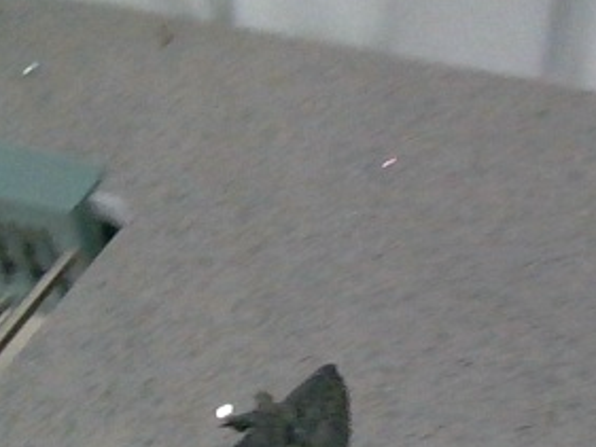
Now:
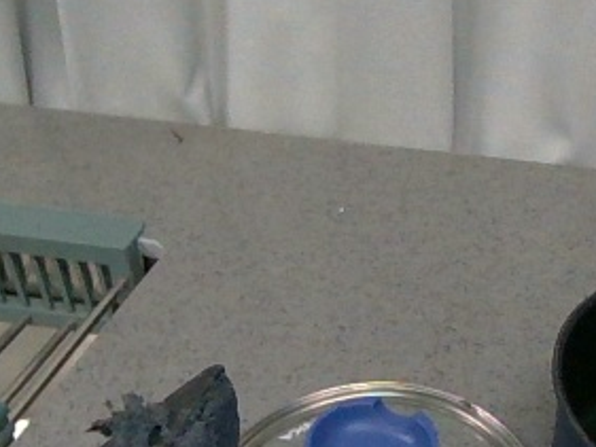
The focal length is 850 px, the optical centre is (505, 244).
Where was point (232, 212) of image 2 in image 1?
[231, 159]
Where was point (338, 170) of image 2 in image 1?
[385, 99]
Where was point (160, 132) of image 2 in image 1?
[140, 27]
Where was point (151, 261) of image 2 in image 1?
[112, 230]
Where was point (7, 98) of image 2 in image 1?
out of view
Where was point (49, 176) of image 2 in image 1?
out of view
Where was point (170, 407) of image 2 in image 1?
on the gripper
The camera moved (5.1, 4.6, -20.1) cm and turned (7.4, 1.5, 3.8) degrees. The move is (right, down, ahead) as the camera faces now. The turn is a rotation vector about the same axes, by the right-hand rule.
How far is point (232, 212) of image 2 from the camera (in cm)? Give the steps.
Same point in image 1: (231, 159)
Lens distortion: small
Corrected for the turn = (231, 159) rotated by (-7.4, -1.5, -3.8) degrees = (206, 288)
Shift in y = 288 − 212 = 76 px
Pixels from centre = 288 − 244 = 44 px
Depth = (focal length × move down − pixels from centre × move ahead) ÷ shift = (850 × 4.6 − 44 × (-20.1)) ÷ 76 = (3910 − (-884.4)) ÷ 76 = 4794.4 ÷ 76 = 63.1 cm
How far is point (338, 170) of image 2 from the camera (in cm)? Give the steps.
Same point in image 1: (385, 99)
Lens distortion: small
Corrected for the turn = (385, 99) rotated by (-7.4, -1.5, -3.8) degrees = (358, 219)
Shift in y = 219 − 170 = 49 px
Pixels from centre = 219 − 244 = -25 px
Depth = (focal length × move down − pixels from centre × move ahead) ÷ shift = (850 × 4.6 − (-25) × (-20.1)) ÷ 49 = (3910 − 502.5) ÷ 49 = 3407.5 ÷ 49 = 69.5 cm
